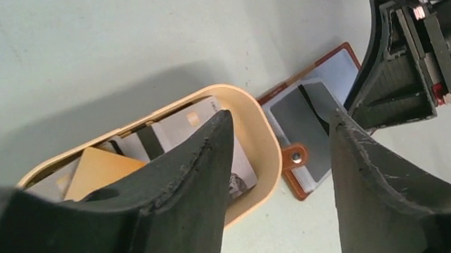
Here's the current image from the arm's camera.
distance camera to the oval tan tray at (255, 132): 33.8 cm
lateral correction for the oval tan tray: Left
